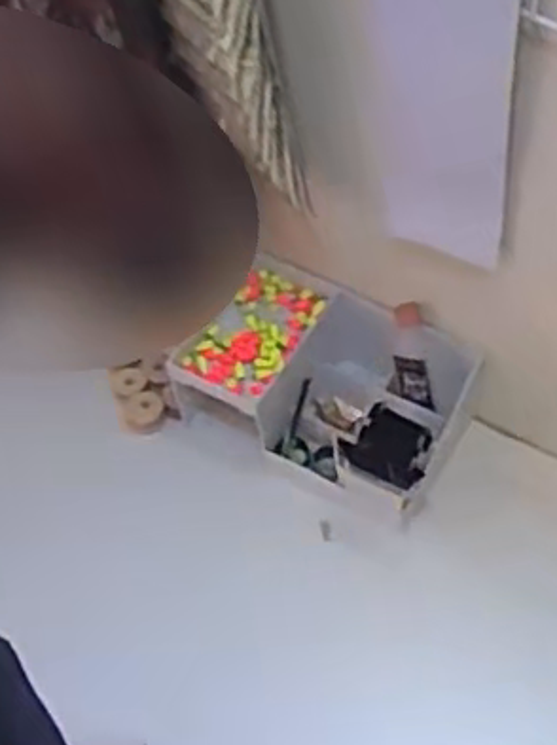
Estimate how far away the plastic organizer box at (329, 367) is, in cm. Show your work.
Opposite edges: (187, 340), (451, 454)
Physical size ≈ 25.2 cm
Apparent size = √((451 - 187)² + (454 - 340)²) = 288 px
Focal length ≈ 1090 px
Depth = focal length × physical size / apparent size = 1090 × 25.2 / 288 = 95.4 cm
